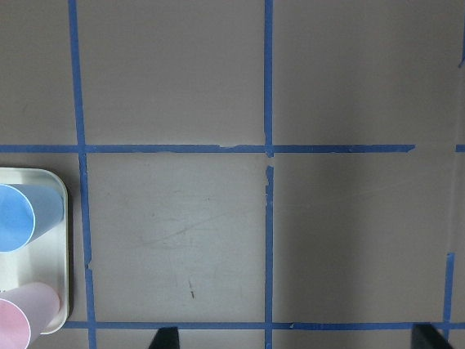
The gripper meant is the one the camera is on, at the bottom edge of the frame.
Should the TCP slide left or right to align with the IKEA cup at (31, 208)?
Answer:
Left.
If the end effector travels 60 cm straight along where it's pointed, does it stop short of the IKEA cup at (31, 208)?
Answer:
No.
